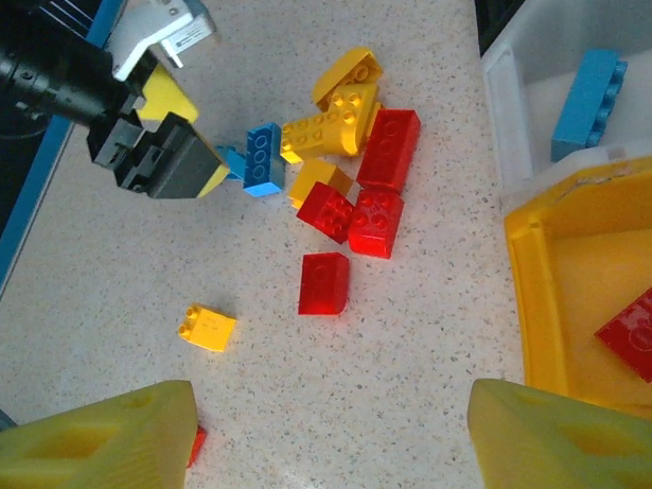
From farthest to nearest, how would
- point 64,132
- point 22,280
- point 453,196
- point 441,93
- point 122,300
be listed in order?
point 64,132, point 22,280, point 122,300, point 441,93, point 453,196

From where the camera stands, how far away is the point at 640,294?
0.235 meters

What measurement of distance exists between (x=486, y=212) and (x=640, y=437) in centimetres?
24.5

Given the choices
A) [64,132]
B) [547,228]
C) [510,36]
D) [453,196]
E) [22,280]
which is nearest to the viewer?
[547,228]

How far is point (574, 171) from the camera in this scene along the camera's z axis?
201mm

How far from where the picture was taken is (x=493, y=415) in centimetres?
8.0

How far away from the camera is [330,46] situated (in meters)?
0.415

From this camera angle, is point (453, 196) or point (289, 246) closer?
point (453, 196)

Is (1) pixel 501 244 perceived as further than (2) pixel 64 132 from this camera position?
No

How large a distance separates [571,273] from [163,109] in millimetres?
362

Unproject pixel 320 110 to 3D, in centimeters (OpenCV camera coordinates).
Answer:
(-0.5, -11.8, 36.7)

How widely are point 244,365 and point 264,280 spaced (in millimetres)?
75

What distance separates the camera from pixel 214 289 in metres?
0.396

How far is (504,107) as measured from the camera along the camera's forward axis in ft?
0.880

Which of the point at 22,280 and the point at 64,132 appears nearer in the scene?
the point at 22,280

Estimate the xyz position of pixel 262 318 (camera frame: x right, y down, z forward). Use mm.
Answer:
(-55, 64, 359)

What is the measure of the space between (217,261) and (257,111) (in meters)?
0.164

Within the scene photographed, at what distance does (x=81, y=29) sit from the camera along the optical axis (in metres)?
0.715

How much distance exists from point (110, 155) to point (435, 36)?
281 millimetres

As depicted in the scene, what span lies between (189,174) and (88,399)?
11.59 inches

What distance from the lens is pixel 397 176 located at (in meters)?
0.311

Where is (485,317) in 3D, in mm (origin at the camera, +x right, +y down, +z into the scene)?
(105, 49, 274)

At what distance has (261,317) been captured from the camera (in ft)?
1.181
